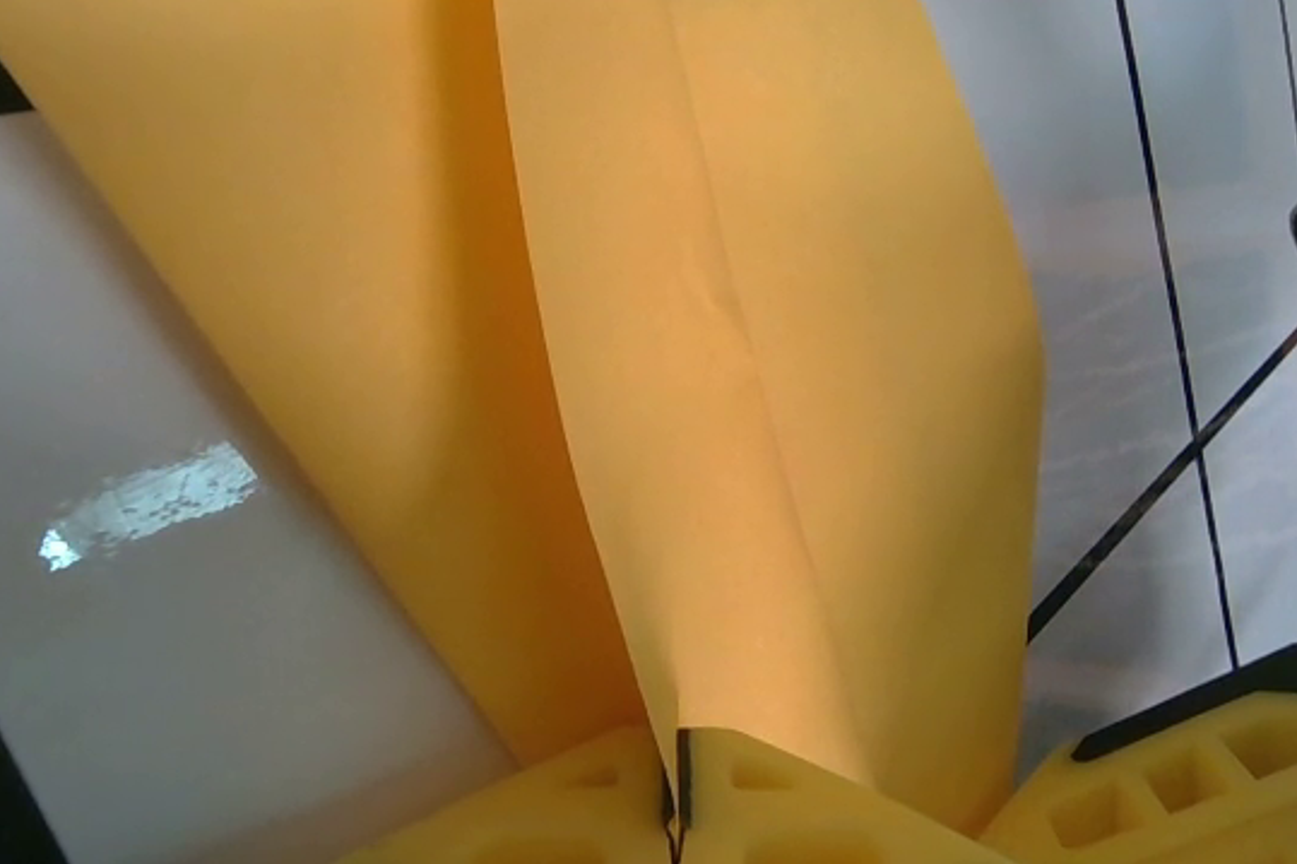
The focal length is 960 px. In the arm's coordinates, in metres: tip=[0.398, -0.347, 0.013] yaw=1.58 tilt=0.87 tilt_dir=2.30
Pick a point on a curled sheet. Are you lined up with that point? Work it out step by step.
Curled sheet: at (557, 179)
Where the gripper would land if lowered straight down: (658, 772)
Offset right in the picture ≈ -0.014 m
Offset up in the picture ≈ 0.057 m
Picture right, in the arm's axes = (cos(yaw), sin(yaw)) = (cos(1.58), sin(1.58)) = (-0.009, 1.000)
Picture up, in the arm's axes = (-sin(yaw), cos(yaw)) = (-1.000, -0.009)
Move = offset right × picture right + offset up × picture up = -0.014 × (-0.009, 1.000) + 0.057 × (-1.000, -0.009) = (-0.057, -0.015) m
Target = tip + move = (0.398, -0.347) + (-0.057, -0.015) = (0.341, -0.362) m
Distance to move = √((-0.057)² + (-0.015)²) = 0.059 m
Lined up (within 0.02 m)? 0.059 ≥ 0.02, so no
